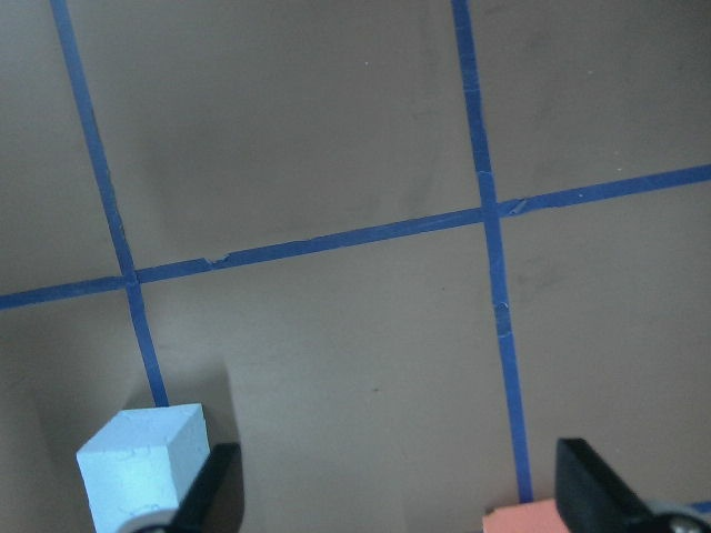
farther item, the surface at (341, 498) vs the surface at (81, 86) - the surface at (341, 498)
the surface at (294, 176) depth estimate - 33 centimetres
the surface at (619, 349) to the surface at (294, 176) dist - 24 centimetres
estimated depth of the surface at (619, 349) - 34 centimetres
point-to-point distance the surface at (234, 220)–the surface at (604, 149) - 24 centimetres
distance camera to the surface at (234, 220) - 34 centimetres
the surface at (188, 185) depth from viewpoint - 33 centimetres
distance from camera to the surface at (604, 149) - 32 centimetres
